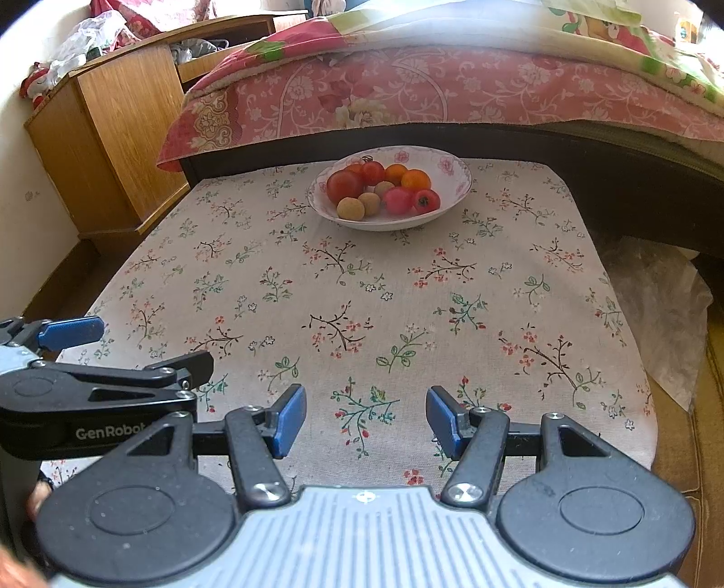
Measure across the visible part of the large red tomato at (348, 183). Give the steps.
Actual span ≈ 4.2 cm
Edge pixels: (325, 191), (362, 179)
Span in the image = √((362 − 325)² + (191 − 179)²) = 39 px
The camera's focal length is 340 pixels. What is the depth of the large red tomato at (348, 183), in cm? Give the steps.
Distance from the camera = focal length × actual span ÷ span in the image = 340 × 4.2 ÷ 39 = 36.6 cm
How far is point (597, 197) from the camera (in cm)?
39.4
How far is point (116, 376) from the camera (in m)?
0.108
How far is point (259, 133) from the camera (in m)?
0.459
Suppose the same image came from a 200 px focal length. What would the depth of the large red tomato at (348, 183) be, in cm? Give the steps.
Distance from the camera = focal length × actual span ÷ span in the image = 200 × 4.2 ÷ 39 = 21.5 cm
